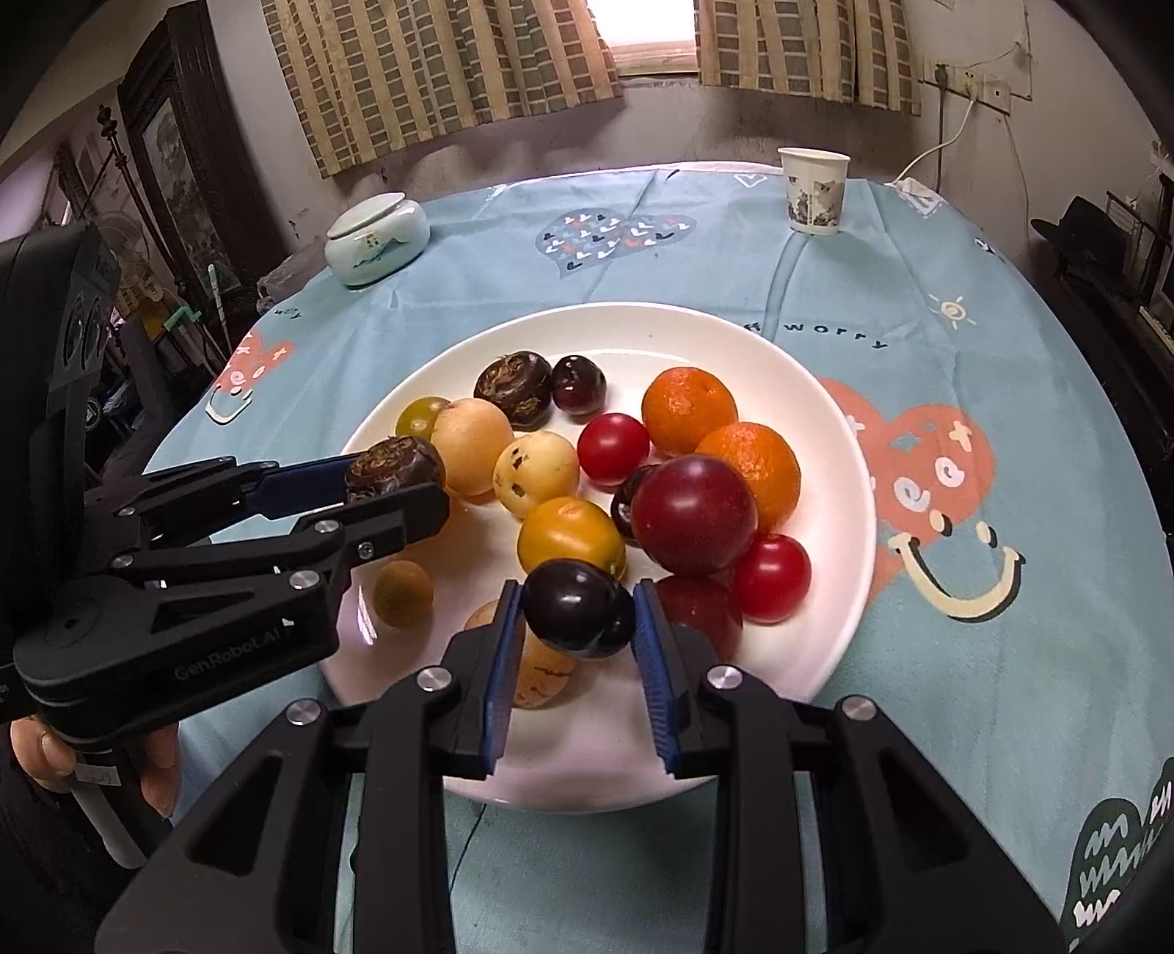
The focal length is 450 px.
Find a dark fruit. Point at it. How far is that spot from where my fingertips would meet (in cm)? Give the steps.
Where the fingertips would meet: at (584, 604), depth ≈ 12.9 cm
Dark fruit: at (585, 614), depth ≈ 10.7 cm
Forward = object depth − fingertip depth = 10.7 − 12.9 = -2.2 cm
Right of the fingertips ≈ 0.0 cm
Down from the fingertips ≈ -0.4 cm
Straight-line distance = √(forward² + right² + down²) = √((-2.2)² + 0.0² + (-0.4)²) = 2.2 cm
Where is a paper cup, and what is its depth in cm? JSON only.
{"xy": [817, 173], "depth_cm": 29.8}
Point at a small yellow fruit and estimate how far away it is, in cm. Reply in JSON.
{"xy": [401, 594], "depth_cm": 17.3}
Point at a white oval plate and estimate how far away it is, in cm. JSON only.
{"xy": [580, 753], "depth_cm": 13.8}
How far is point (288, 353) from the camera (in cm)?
40.3
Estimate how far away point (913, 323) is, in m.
0.241
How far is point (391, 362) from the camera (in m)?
0.333
